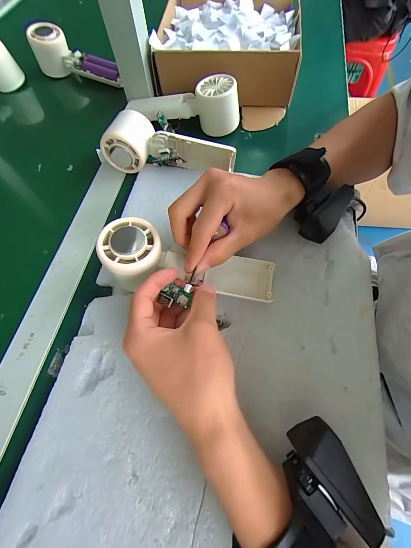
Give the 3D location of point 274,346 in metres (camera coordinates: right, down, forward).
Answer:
(0.064, 0.068, 0.240)

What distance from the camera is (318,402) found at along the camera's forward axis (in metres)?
0.21

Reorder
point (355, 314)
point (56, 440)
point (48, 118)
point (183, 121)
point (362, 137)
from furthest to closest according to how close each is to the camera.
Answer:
point (48, 118)
point (183, 121)
point (362, 137)
point (355, 314)
point (56, 440)

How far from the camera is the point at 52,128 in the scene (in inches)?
20.31

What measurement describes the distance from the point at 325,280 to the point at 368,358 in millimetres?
80

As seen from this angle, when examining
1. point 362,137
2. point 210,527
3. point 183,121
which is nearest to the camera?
point 210,527

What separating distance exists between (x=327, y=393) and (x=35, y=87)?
0.66 metres

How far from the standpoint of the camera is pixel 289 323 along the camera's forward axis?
0.810ft

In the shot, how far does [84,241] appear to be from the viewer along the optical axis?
30.5 cm

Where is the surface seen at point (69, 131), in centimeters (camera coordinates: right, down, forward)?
(-27.6, -29.0, 52.1)

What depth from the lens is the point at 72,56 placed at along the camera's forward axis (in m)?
0.43

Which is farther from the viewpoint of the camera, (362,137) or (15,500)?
(362,137)

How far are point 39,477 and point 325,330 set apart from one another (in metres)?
0.27

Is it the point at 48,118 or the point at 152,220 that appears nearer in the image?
the point at 152,220

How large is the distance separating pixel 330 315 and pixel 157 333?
0.553 ft

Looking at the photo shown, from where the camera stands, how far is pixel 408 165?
289 mm

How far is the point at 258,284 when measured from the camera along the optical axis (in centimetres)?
25.1

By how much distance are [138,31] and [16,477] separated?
0.48 m

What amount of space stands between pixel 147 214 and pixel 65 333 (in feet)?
0.52

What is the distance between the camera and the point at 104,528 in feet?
0.61

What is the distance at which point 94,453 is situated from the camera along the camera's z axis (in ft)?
0.67

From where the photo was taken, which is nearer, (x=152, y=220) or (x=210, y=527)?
(x=210, y=527)

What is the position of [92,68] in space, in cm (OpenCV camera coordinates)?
(-18.8, -34.2, 42.6)
